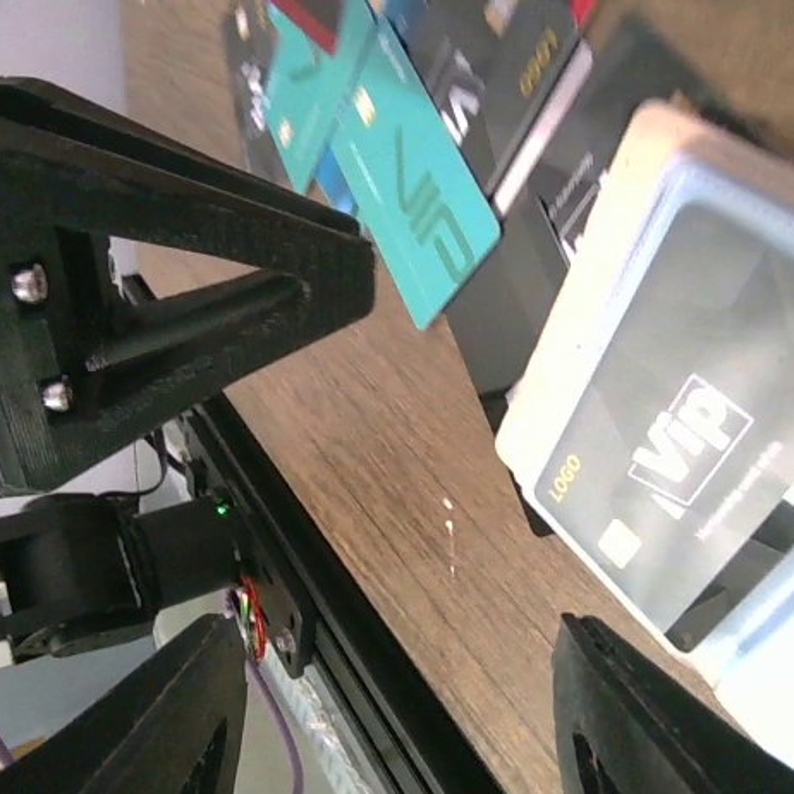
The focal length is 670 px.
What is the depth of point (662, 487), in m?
0.15
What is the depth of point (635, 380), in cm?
14.6
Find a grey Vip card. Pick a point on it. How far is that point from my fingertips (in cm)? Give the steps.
Where the fingertips would meet: pixel (399, 654), depth ~ 9.5 cm
Grey Vip card: pixel (741, 360), depth ~ 12.5 cm
Ahead = object depth - fingertip depth = 12.5 - 9.5 = 3.0 cm
Right of the fingertips ~ 6.5 cm
Down from the fingertips ~ -4.4 cm
Distance = sqrt(ahead**2 + right**2 + down**2) = sqrt(3.0**2 + 6.5**2 + (-4.4)**2) = 8.4 cm
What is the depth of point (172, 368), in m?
0.12
